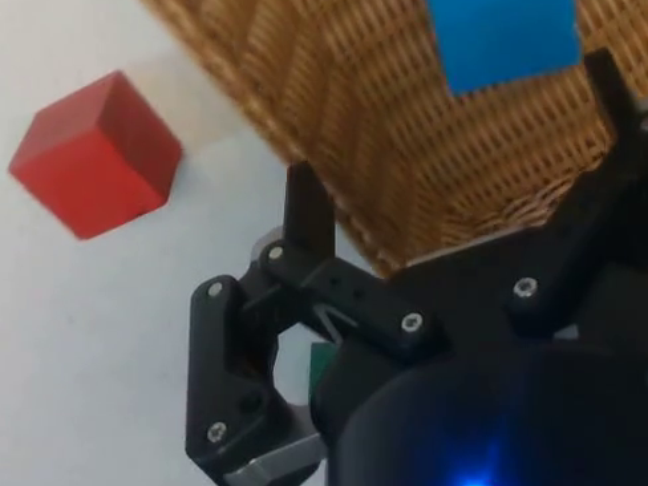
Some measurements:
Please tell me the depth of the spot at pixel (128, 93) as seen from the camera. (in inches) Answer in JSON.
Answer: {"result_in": 14.9}
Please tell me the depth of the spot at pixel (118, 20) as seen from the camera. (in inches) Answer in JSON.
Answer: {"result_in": 14.3}
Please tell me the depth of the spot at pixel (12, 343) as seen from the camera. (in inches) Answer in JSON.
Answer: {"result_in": 20.0}
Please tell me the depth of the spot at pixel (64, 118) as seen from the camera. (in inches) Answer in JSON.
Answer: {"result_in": 14.4}
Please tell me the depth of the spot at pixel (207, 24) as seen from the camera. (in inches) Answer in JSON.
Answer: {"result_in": 11.7}
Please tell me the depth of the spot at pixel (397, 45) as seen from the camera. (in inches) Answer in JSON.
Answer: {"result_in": 13.8}
